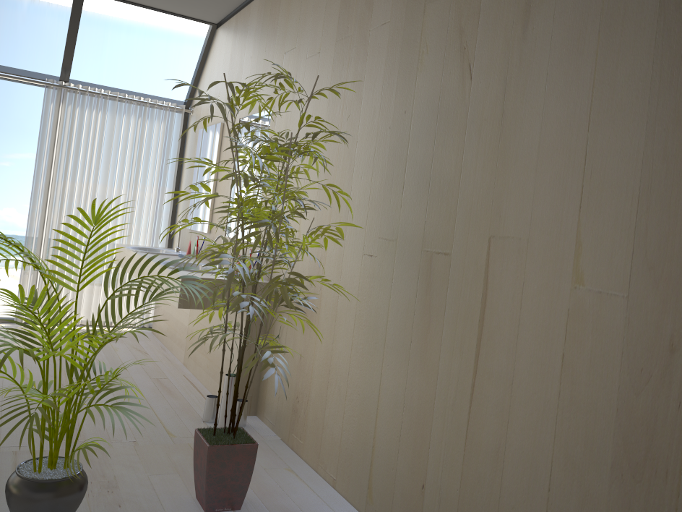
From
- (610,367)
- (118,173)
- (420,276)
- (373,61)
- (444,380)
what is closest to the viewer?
(610,367)

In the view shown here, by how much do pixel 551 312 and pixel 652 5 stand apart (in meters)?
0.86

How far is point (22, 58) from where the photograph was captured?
562 inches

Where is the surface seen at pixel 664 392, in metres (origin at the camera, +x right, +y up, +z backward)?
(0.76, -0.32, -1.53)

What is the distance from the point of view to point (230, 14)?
16.5ft

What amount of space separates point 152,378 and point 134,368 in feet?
0.92

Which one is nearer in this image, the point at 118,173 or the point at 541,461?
the point at 541,461

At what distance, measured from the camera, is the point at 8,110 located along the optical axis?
14.2m

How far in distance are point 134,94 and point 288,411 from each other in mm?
3672

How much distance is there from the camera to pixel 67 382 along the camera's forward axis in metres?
3.97

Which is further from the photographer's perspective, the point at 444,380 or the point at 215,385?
the point at 215,385

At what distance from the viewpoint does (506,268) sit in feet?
6.66

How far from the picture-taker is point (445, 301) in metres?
2.29

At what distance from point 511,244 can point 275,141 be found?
1019mm

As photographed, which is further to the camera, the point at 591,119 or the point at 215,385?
the point at 215,385

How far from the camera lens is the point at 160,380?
14.0 feet

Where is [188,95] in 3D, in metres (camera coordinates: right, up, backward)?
(-1.42, 1.50, -5.87)

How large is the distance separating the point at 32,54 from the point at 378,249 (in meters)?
14.4

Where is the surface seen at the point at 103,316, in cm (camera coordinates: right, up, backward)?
(-211, -53, -571)

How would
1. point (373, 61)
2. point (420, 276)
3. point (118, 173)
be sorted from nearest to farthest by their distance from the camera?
point (420, 276) → point (373, 61) → point (118, 173)

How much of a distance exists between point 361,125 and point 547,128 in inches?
46.5

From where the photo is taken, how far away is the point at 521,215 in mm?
1985

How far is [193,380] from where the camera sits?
173 inches
